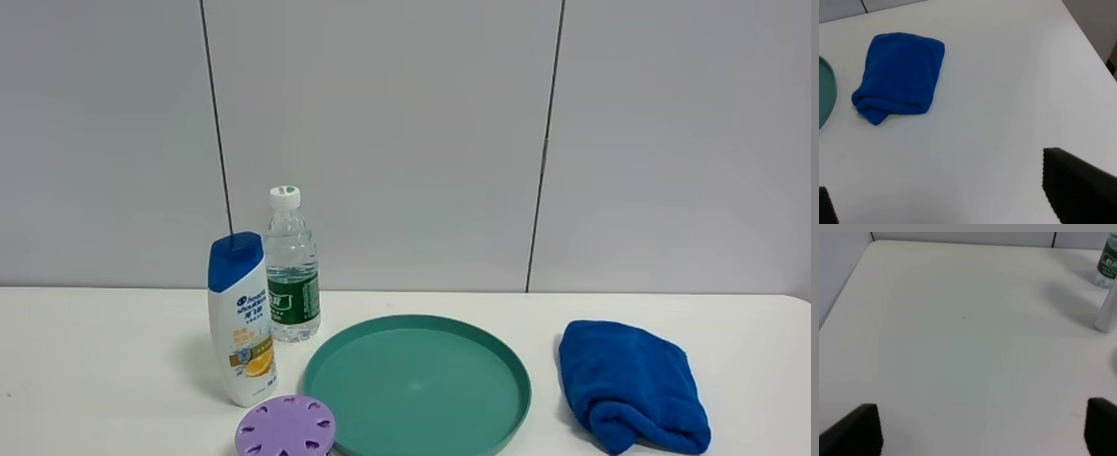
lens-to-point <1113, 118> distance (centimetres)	32.0
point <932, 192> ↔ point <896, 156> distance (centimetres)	7.3
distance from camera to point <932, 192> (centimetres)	28.1
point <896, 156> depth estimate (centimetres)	31.3
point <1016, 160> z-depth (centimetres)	29.6
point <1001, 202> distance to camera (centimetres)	26.7
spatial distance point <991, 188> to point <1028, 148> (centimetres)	7.1
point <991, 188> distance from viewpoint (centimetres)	27.7
